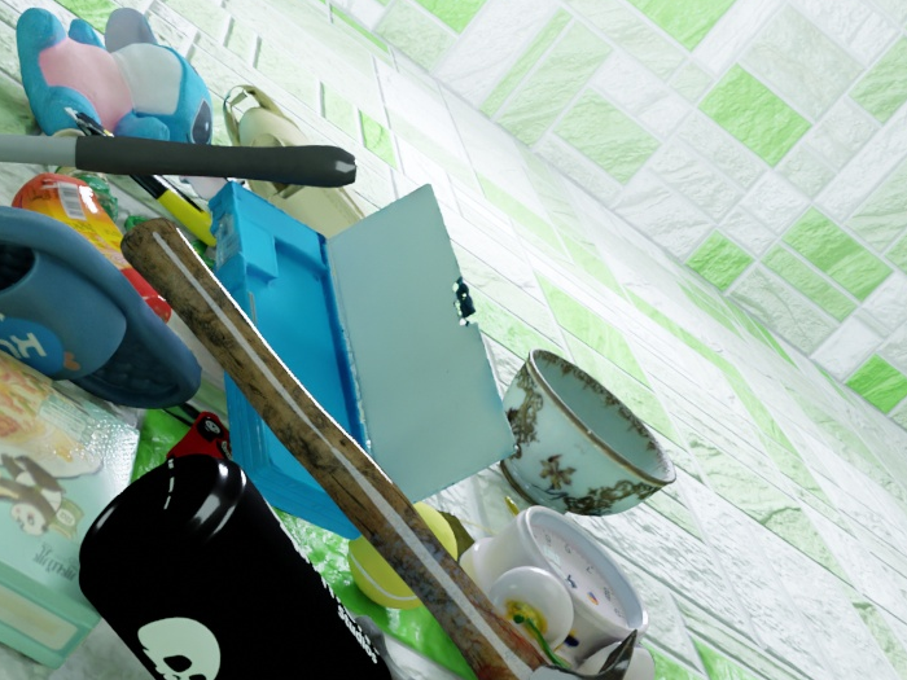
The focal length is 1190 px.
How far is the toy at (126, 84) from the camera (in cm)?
100.1
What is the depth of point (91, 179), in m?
0.858
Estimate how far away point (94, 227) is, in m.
0.750
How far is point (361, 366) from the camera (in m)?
0.651
